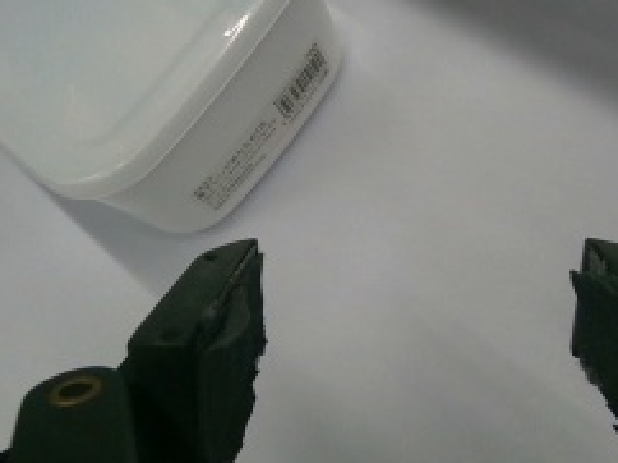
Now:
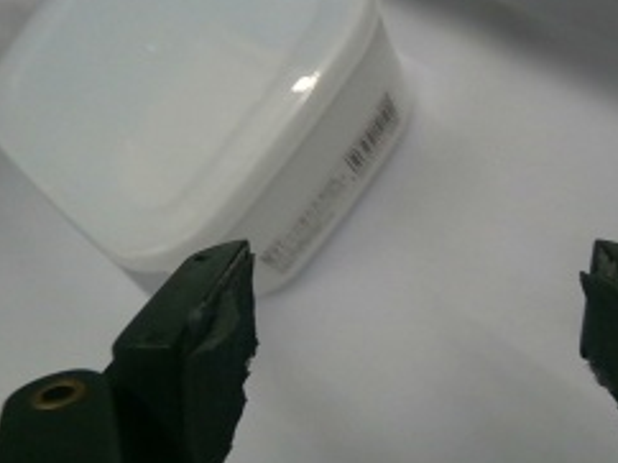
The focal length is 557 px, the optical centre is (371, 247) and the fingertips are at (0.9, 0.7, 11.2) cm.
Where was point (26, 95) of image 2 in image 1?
out of view
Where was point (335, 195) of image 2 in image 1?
[266, 138]
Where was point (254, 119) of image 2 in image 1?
[184, 60]
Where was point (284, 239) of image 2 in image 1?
[216, 176]
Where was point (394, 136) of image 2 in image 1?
[324, 85]
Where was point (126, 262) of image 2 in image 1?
[59, 190]
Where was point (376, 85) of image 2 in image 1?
[304, 35]
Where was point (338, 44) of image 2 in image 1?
out of view
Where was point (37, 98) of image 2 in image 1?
out of view
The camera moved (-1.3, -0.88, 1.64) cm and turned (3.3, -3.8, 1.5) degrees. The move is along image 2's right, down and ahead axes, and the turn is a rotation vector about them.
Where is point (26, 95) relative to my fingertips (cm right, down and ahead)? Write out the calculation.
Match in image 1: out of view, so can't triangulate
Depth ≈ 18.4 cm
Right of the camera = (x − centre x) × depth ÷ focal length = (26 − 371) × 18.4 ÷ 557 = -11.4 cm
Down from the camera = (y − centre y) × depth ÷ focal length = (95 − 247) × 18.4 ÷ 557 = -5.0 cm
Offset = (right, down, depth) − fingertips = (-11.4, -5.0, 18.4) − (0.9, 0.7, 11.2) = (-12.3, -5.7, 7.2) cm
Would closing now pinch that exact spot? no
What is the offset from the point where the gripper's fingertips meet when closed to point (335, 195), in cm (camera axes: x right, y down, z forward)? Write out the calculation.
Match in image 1: (266, 138)
Lens distortion: small
Corrected for the turn = (266, 138) rotated by (-3.3, 3.8, -1.5) degrees = (302, 174)
Parallax in x = 302 − 335 = -33 px
Pixels from centre = 302 − 371 = -69 px
Depth = (focal length × move right − pixels from centre × move ahead) ÷ parallax = (557 × (-1.3) − (-69) × 1.64) ÷ (-33) = (-724.1 − (-113.16)) ÷ (-33) = -610.94 ÷ (-33) = 18.5 cm
Right of the camera = (x − centre x) × depth ÷ focal length = (335 − 371) × 18.5 ÷ 557 = -1.2 cm
Down from the camera = (y − centre y) × depth ÷ focal length = (195 − 247) × 18.5 ÷ 557 = -1.7 cm
Offset = (right, down, depth) − fingertips = (-1.2, -1.7, 18.5) − (0.9, 0.7, 11.2) = (-2.1, -2.4, 7.3) cm
Would closing now pinch that exact spot? no
